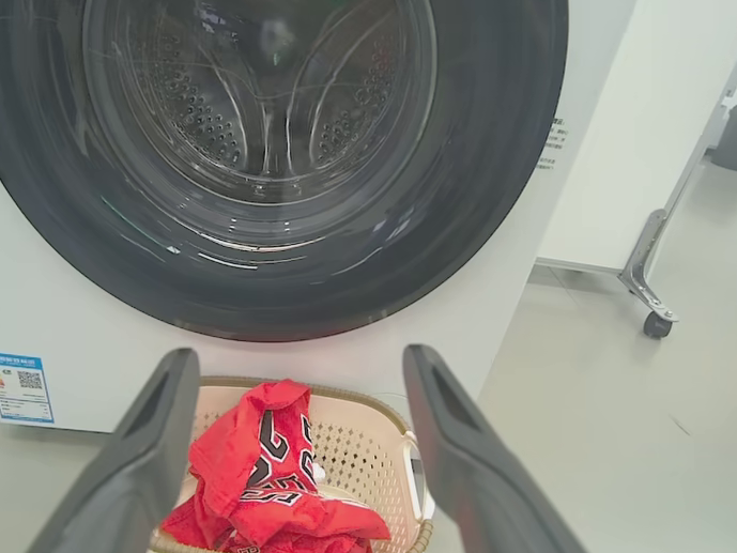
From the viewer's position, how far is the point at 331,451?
0.567m

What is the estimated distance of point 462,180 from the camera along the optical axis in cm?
45.9

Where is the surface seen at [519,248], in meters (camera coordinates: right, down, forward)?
(0.144, -0.026, 0.531)

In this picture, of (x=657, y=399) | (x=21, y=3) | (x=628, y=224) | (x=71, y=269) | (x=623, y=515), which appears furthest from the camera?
(x=628, y=224)

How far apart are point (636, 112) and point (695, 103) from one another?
0.103 m

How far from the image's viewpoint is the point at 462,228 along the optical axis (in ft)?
1.527

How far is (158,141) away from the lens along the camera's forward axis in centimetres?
46.2

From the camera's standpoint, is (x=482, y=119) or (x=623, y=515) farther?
(x=623, y=515)

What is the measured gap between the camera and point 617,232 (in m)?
1.162

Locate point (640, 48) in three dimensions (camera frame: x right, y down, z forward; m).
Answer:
(0.471, -0.397, 0.990)

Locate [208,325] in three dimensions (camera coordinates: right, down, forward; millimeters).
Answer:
(-155, 48, 493)

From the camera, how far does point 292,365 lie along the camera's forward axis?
57.0 centimetres

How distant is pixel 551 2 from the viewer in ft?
1.326

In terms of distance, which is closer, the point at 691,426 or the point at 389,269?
the point at 389,269

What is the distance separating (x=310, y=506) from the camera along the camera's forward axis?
447 millimetres

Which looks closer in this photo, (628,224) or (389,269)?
(389,269)

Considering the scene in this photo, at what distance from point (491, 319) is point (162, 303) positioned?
33.6 centimetres

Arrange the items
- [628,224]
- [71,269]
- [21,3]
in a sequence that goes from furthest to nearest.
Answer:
[628,224] → [71,269] → [21,3]

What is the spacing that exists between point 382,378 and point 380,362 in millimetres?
23

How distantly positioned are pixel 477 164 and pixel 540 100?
0.065 metres

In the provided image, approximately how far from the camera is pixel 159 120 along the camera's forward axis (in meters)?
0.457

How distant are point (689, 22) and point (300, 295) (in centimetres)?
89.9

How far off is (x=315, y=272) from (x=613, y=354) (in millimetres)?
671
